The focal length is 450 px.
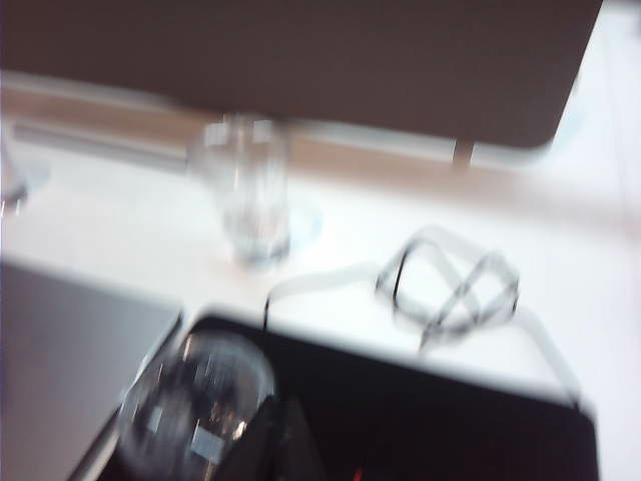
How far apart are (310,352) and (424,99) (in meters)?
0.340

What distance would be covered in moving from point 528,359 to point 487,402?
63 millimetres

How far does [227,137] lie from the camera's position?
429 millimetres

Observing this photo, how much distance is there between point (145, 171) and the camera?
2.126 feet

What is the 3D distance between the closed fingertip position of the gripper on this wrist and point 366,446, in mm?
295

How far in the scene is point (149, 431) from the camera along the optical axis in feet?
0.899

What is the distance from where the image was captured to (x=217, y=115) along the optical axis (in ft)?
2.460

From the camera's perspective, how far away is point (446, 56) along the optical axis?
1.683ft

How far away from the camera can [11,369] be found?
0.408 m

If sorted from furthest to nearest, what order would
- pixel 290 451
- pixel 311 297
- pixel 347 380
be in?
pixel 311 297
pixel 347 380
pixel 290 451

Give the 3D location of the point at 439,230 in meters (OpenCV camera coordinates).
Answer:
(0.132, -0.009, 0.532)

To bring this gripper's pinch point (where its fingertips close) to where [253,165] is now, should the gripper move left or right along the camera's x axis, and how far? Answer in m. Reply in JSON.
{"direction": "left", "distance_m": 0.055}

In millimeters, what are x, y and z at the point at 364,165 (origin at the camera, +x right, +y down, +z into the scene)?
(53, -102, 635)

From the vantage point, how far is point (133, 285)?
49.8 centimetres

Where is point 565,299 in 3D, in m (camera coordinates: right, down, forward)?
(0.237, 0.060, 0.454)

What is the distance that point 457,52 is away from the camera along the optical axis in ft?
1.658

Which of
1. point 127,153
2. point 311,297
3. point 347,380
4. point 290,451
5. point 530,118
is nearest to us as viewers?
point 290,451

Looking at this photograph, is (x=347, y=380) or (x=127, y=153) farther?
(x=127, y=153)

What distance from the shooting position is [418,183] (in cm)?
59.9

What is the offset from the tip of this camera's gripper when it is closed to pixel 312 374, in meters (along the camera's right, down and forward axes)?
(-0.003, 0.083, 0.310)

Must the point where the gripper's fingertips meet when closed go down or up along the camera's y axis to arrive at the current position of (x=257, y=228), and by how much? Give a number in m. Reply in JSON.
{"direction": "up", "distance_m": 0.047}

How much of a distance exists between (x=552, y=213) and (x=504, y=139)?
0.353ft

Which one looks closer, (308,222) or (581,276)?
(581,276)

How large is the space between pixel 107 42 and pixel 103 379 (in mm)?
516

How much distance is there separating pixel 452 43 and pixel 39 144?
626 millimetres

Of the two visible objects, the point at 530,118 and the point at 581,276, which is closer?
the point at 581,276

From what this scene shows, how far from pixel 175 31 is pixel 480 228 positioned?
47.5cm
